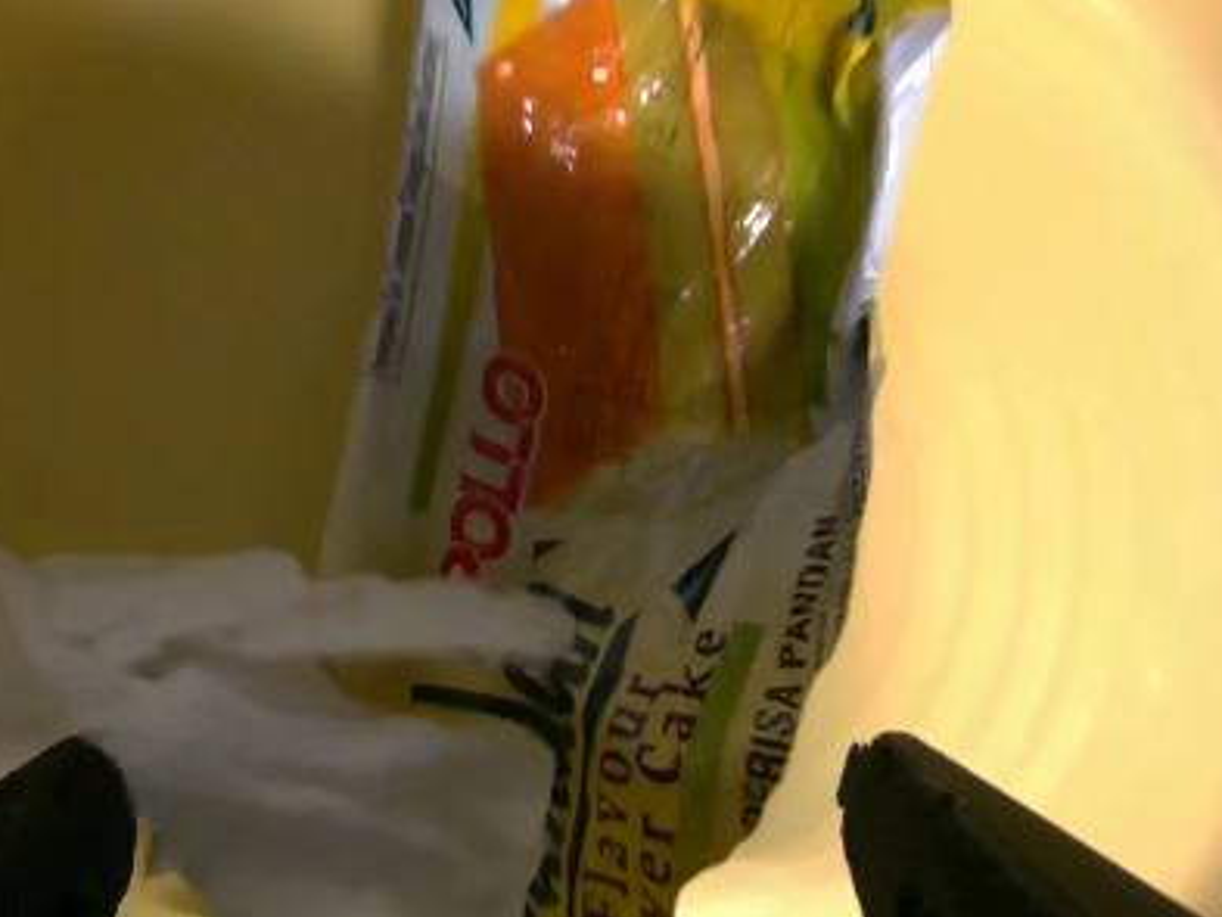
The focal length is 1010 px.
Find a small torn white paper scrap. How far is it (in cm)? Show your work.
Position in the image: (228, 713)
Edge pixels: (188, 883), (237, 554)
Size in the image = sqrt((237 - 188)**2 + (883 - 554)**2) = 333 px
Real size ~ 3.0 cm
Depth = focal length * real size / size in the image = 1010 * 3.0 / 333 = 9.1 cm
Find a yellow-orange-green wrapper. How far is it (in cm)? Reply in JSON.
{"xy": [648, 340], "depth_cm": 9.9}
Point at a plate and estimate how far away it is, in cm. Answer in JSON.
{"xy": [1164, 405], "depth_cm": 11.9}
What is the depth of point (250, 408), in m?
0.111
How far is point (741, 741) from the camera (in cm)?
9.2
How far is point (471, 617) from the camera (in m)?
0.094
